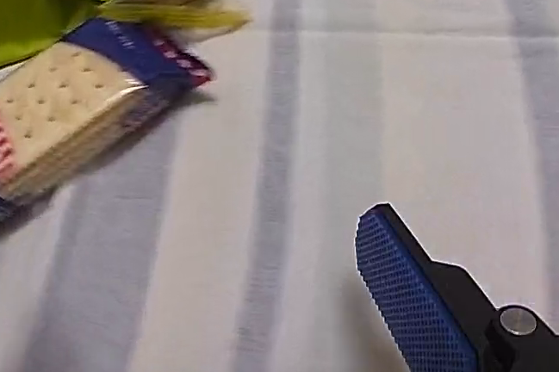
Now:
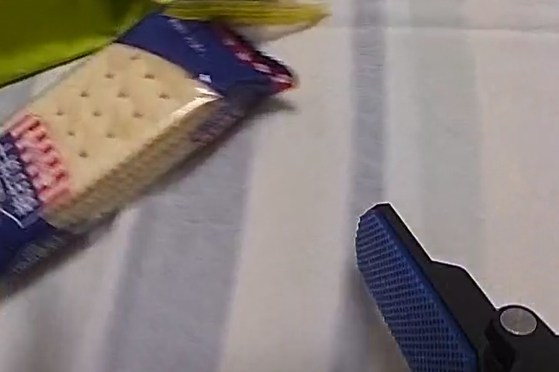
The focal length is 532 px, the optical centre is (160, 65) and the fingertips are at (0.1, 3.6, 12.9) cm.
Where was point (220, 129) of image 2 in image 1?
[146, 117]
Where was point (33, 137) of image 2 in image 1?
out of view
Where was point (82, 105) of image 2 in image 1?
[29, 94]
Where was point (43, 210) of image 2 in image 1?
out of view
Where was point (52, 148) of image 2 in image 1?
[2, 130]
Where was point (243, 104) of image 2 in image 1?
[167, 95]
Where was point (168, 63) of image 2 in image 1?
[103, 58]
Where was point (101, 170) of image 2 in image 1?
[42, 148]
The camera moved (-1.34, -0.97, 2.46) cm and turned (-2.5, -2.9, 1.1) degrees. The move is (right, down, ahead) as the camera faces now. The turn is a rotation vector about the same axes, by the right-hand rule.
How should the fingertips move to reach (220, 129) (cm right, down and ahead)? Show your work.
Match in image 1: (146, 117)
Lens distortion: small
With the camera's turn undone = (146, 117) rotated by (2.5, 2.9, -1.1) degrees = (174, 94)
Disparity in x = 174 - 220 = -46 px
Pixels from centre = 174 - 160 = 14 px
Depth = (focal length * move right - pixels from centre * move ahead) / disparity = (532 * (-1.34) - 14 * 2.46) / (-46) = (-712.88 - 34.44) / (-46) = -747.32 / (-46) = 16.2 cm
Right of the camera = (x - centre x) * depth / focal length = (220 - 160) * 16.2 / 532 = 1.8 cm
Down from the camera = (y - centre y) * depth / focal length = (129 - 65) * 16.2 / 532 = 1.9 cm
From the fingertips = (right, down, depth) - fingertips = (1.8, 1.9, 16.2) - (0.1, 3.6, 12.9) = (1.7, -1.7, 3.3) cm
Between the fingers? no
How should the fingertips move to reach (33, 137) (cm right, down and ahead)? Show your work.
Match in image 1: out of view, so can't triangulate
Estimated depth: about 16.6 cm
Right of the camera = (x - centre x) * depth / focal length = (33 - 160) * 16.6 / 532 = -4.0 cm
Down from the camera = (y - centre y) * depth / focal length = (137 - 65) * 16.6 / 532 = 2.2 cm
From the fingertips = (right, down, depth) - fingertips = (-4.0, 2.2, 16.6) - (0.1, 3.6, 12.9) = (-4.1, -1.4, 3.7) cm
Between the fingers? no
